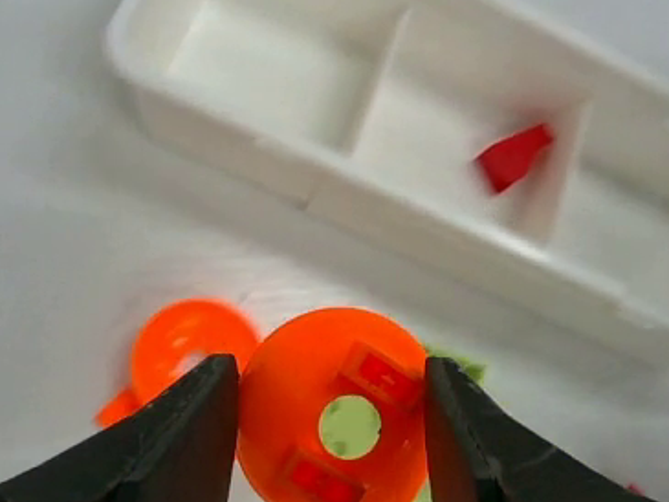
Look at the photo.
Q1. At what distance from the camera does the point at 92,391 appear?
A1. About 26.3 cm.

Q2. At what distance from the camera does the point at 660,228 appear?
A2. About 34.2 cm.

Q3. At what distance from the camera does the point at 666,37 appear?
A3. About 37.7 cm.

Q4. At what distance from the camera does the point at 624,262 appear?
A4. About 33.1 cm.

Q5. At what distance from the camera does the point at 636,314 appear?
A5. About 26.3 cm.

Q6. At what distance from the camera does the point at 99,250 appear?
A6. About 27.6 cm.

